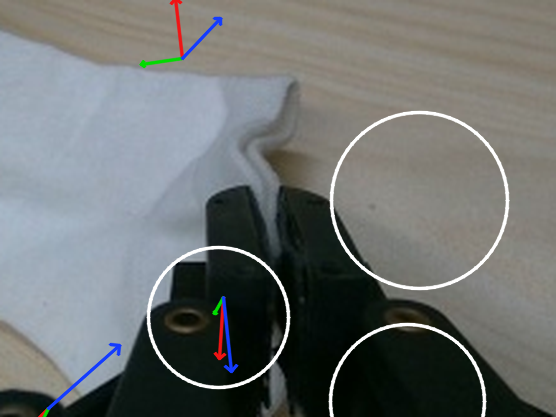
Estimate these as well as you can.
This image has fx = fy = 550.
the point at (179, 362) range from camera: 62 mm
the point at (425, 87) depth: 153 mm
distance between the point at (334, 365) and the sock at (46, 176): 109 mm
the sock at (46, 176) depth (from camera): 151 mm
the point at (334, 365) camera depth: 77 mm
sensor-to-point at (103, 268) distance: 130 mm
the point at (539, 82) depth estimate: 148 mm
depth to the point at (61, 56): 172 mm
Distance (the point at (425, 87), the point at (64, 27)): 123 mm
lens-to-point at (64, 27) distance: 186 mm
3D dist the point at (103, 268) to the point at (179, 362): 74 mm
